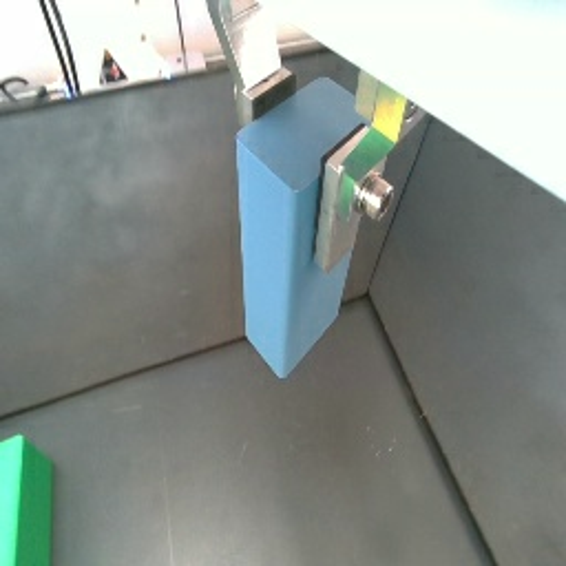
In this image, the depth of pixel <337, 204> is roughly 12.0 cm.
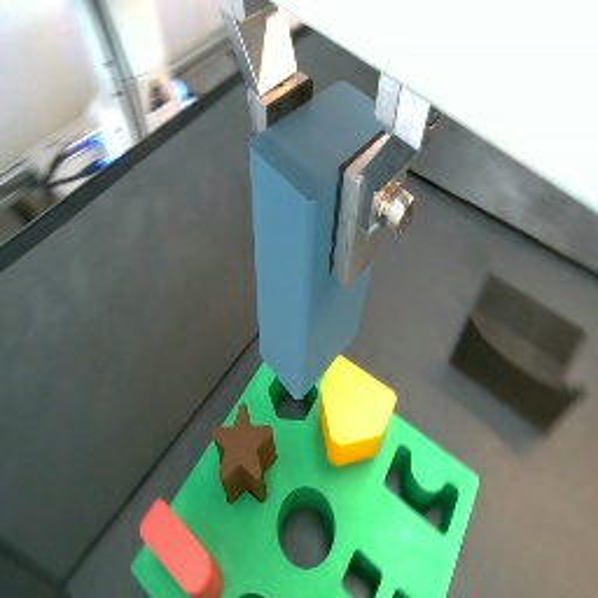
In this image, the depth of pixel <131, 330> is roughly 39.3 cm.
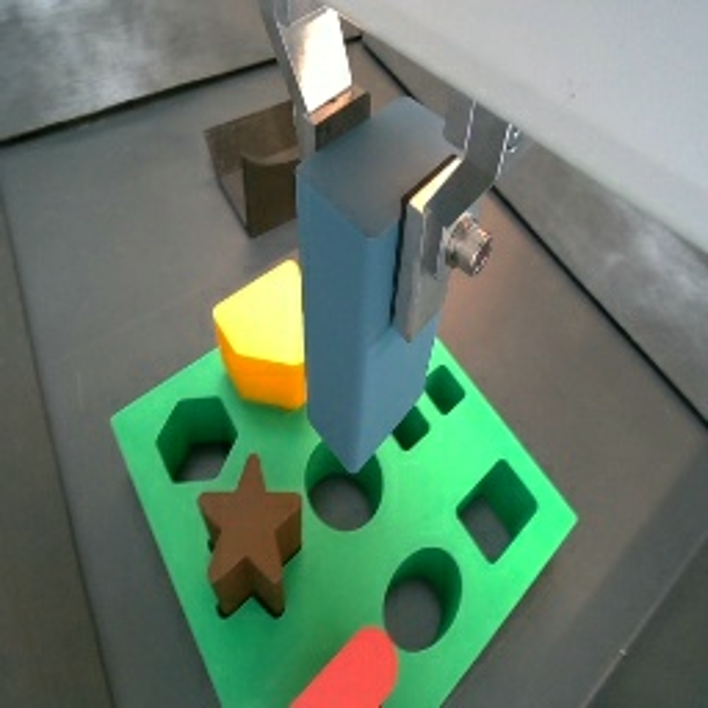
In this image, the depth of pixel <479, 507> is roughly 34.0 cm.
